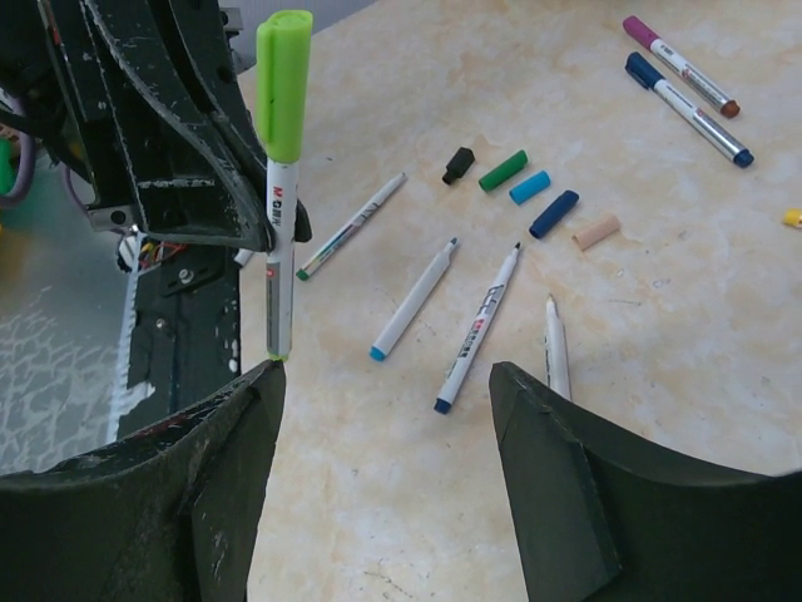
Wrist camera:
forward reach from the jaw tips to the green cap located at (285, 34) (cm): 5.7
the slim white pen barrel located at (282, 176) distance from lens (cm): 15.8
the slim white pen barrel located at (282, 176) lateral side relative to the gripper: left
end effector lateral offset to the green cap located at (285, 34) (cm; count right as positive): -2.7
